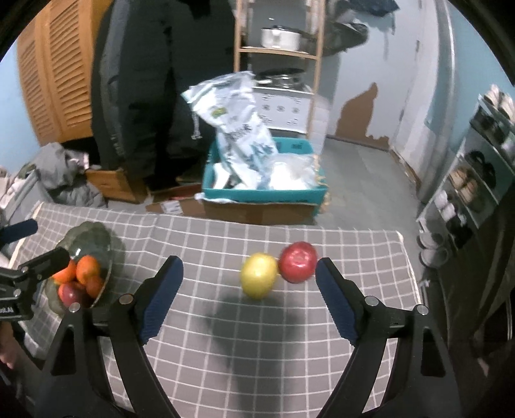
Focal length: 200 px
> To grasp the yellow fruit at pixel (x=258, y=273), what opening width is needed? Give it in centimetres. Answer in a sentence.
That'd be about 5.8 centimetres.
> distance camera the red apple at pixel (x=297, y=260)
Give it in centimetres. Tell me briefly.
31.5 centimetres from the camera.
> For the log: distance between the bowl at pixel (x=90, y=238) and the teal box at pixel (x=294, y=145)? Give it in centimetres. Tell me briefly.
Around 71.8 centimetres.
> The yellow fruit at pixel (x=258, y=273) is how far from the red apple at pixel (x=297, y=260)? Give it in centimetres. Answer in a sentence.
That's roughly 7.0 centimetres.
